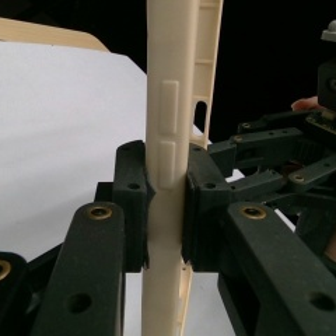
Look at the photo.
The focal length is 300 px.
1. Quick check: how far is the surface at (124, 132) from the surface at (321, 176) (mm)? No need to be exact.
282 millimetres
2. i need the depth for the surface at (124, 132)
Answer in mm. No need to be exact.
405 millimetres
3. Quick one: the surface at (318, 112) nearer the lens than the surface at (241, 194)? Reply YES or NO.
NO
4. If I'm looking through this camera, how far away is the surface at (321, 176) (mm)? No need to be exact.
165 millimetres
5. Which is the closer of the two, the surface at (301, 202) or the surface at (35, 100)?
The surface at (301, 202)
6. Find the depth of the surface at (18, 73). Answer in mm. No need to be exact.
348 millimetres
